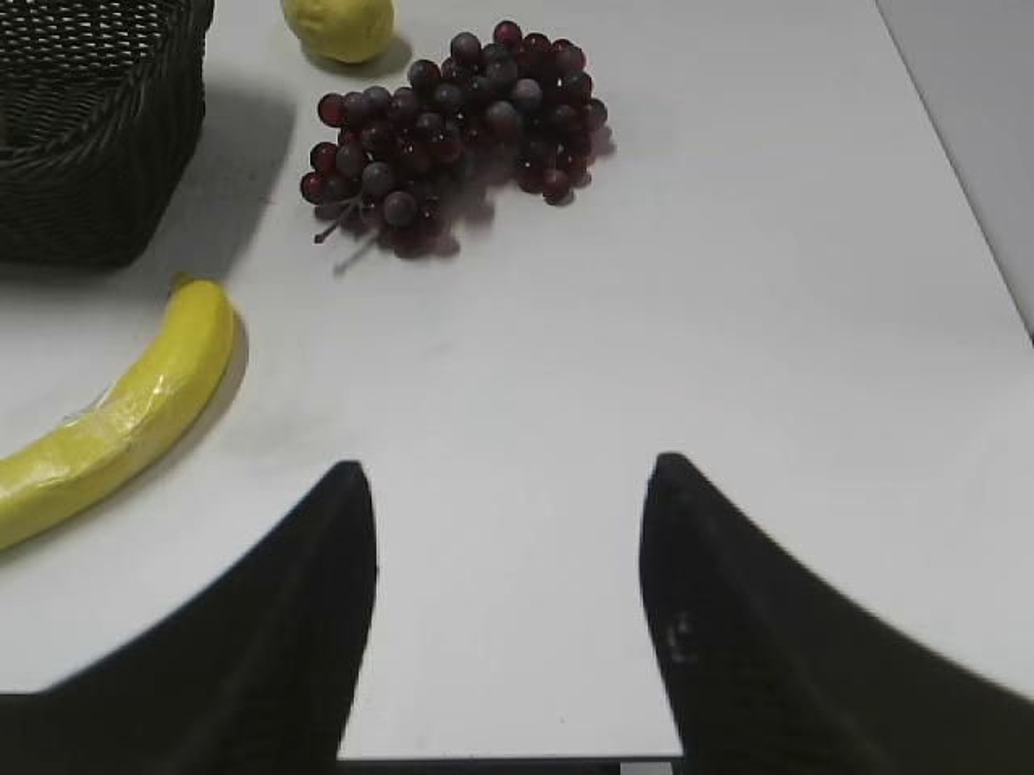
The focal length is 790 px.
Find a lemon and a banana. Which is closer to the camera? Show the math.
Lemon: pixel (341, 25), depth: about 53.0 cm
Banana: pixel (113, 427), depth: about 35.5 cm
Comparison: 35.5 < 53.0
Closer to the camera: banana
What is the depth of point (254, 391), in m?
0.401
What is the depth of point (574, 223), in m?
0.470
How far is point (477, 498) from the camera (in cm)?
36.6
